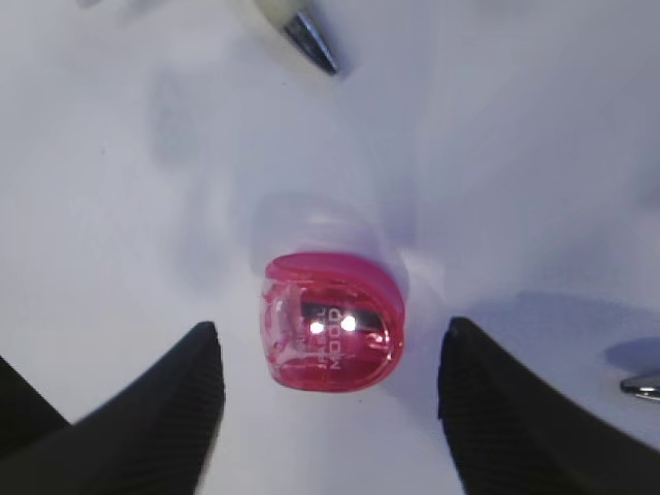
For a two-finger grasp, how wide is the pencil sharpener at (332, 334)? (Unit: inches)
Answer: Roughly 1.6 in.
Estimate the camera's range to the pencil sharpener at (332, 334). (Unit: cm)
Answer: Looks like 13.8 cm.
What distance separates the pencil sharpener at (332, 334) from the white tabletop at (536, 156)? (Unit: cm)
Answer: approx 7.2 cm
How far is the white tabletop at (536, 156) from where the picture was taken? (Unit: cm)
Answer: Depth: 13.3 cm.
